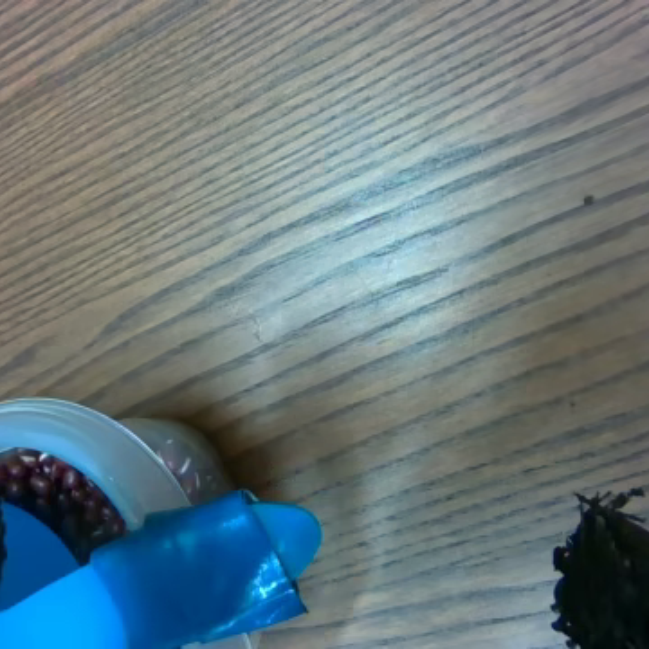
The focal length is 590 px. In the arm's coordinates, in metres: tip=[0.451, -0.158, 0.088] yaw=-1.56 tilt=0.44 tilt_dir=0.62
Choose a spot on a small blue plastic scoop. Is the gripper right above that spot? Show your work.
Small blue plastic scoop: at (190, 583)
Spot straight below the gripper: (313, 500)
Offset right in the picture ≈ -0.022 m
Offset up in the picture ≈ -0.017 m
Picture right, in the arm's axes = (cos(yaw), sin(yaw)) = (cos(-1.56), sin(-1.56)) = (0.011, -1.000)
Picture up, in the arm's axes = (-sin(yaw), cos(yaw)) = (1.000, 0.011)
Move = offset right · picture right + offset up · picture up = -0.022 · (0.011, -1.000) + (-0.017) · (1.000, 0.011) = (-0.017, 0.022) m
Target = tip + move = (0.451, -0.158) + (-0.017, 0.022) = (0.434, -0.136) m
Distance to move = √((-0.017)² + 0.022²) = 0.028 m
Lined up (within 0.02 m)? 0.028 ≥ 0.02, so no
